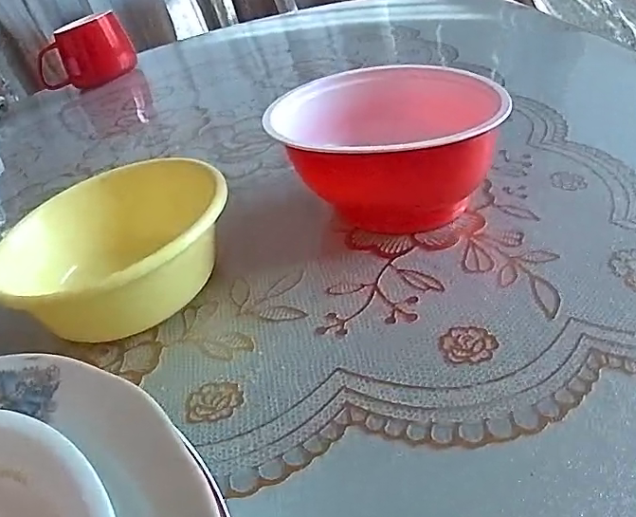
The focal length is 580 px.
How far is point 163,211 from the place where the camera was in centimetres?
28.3

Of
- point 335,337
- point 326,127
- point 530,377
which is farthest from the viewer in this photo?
point 326,127

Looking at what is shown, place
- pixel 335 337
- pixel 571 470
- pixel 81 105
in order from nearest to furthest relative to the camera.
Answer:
pixel 571 470 → pixel 335 337 → pixel 81 105

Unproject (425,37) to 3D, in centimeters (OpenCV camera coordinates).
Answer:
(11.9, -23.0, 56.7)

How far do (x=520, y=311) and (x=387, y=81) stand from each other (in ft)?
0.495

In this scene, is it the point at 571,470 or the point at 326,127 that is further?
the point at 326,127

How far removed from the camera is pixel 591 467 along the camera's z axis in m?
0.159

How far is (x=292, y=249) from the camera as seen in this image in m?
0.278

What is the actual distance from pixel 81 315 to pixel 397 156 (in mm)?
140

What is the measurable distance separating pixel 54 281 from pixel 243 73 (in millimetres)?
355

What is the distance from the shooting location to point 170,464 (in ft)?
0.431

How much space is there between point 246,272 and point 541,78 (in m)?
0.320

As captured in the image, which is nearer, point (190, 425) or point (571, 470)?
point (571, 470)

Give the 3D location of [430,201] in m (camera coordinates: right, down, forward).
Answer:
(0.050, -0.026, 0.253)

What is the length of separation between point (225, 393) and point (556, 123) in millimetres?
289

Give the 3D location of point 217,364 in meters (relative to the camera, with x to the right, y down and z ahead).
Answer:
(-0.039, 0.041, 0.219)

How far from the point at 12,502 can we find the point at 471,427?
0.146m

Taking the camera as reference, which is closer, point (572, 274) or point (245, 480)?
point (245, 480)

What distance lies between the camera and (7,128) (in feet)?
2.124

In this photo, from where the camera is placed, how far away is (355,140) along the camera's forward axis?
0.314m

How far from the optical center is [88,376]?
0.163 metres

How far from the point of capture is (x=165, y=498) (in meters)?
0.124

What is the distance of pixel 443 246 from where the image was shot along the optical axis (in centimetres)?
26.2
